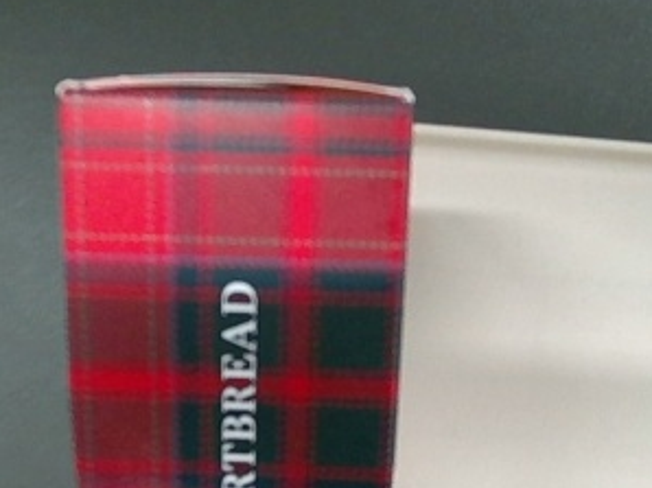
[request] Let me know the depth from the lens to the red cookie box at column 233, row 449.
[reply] 10.1 cm from the camera.
